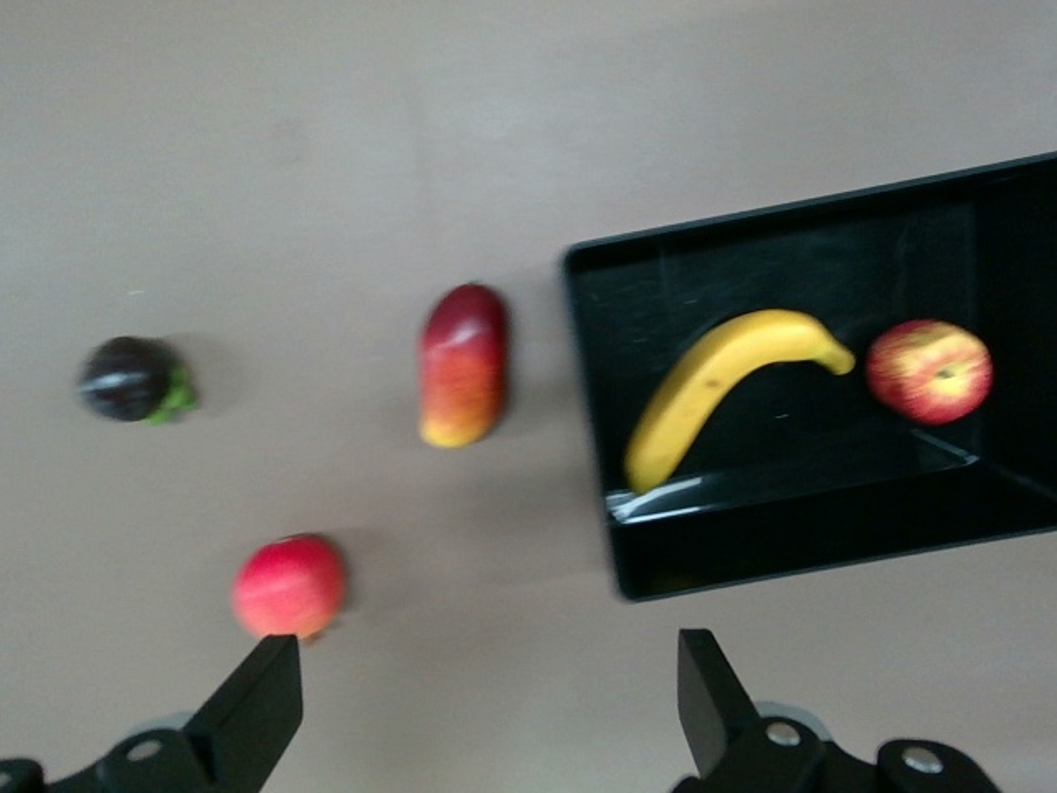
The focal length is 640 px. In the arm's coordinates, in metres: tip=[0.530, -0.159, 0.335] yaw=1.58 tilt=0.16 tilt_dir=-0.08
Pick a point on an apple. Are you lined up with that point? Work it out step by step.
Apple: at (930, 370)
Spot straight below the gripper: (525, 375)
Offset right in the picture ≈ 0.277 m
Offset up in the picture ≈ 0.010 m
Picture right, in the arm's axes = (cos(yaw), sin(yaw)) = (cos(1.58), sin(1.58)) = (-0.009, 1.000)
Picture up, in the arm's axes = (-sin(yaw), cos(yaw)) = (-1.000, -0.009)
Move = offset right × picture right + offset up × picture up = 0.277 × (-0.009, 1.000) + 0.010 × (-1.000, -0.009) = (-0.012, 0.277) m
Target = tip + move = (0.530, -0.159) + (-0.012, 0.277) = (0.518, 0.118) m
Length of the move = √((-0.012)² + 0.277²) = 0.277 m
Lined up (within 0.02 m)? 0.277 ≥ 0.02, so no
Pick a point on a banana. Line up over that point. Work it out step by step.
Banana: at (757, 339)
Spot straight below the gripper: (525, 375)
Offset right in the picture ≈ 0.165 m
Offset up in the picture ≈ 0.030 m
Picture right, in the arm's axes = (cos(yaw), sin(yaw)) = (cos(1.58), sin(1.58)) = (-0.009, 1.000)
Picture up, in the arm's axes = (-sin(yaw), cos(yaw)) = (-1.000, -0.009)
Move = offset right × picture right + offset up × picture up = 0.165 × (-0.009, 1.000) + 0.030 × (-1.000, -0.009) = (-0.031, 0.165) m
Target = tip + move = (0.530, -0.159) + (-0.031, 0.165) = (0.499, 0.006) m
Length of the move = √((-0.031)² + 0.165²) = 0.168 m
Already lined up (within 0.02 m)? 0.168 ≥ 0.02, so no
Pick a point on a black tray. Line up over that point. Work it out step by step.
Black tray: at (801, 478)
Spot straight below the gripper: (525, 375)
Offset right in the picture ≈ 0.221 m
Offset up in the picture ≈ -0.089 m
Picture right, in the arm's axes = (cos(yaw), sin(yaw)) = (cos(1.58), sin(1.58)) = (-0.009, 1.000)
Picture up, in the arm's axes = (-sin(yaw), cos(yaw)) = (-1.000, -0.009)
Move = offset right × picture right + offset up × picture up = 0.221 × (-0.009, 1.000) + (-0.089) × (-1.000, -0.009) = (0.087, 0.222) m
Target = tip + move = (0.530, -0.159) + (0.087, 0.222) = (0.617, 0.063) m
Length of the move = √(0.087² + 0.222²) = 0.238 m
Already lined up (within 0.02 m)? 0.238 ≥ 0.02, so no
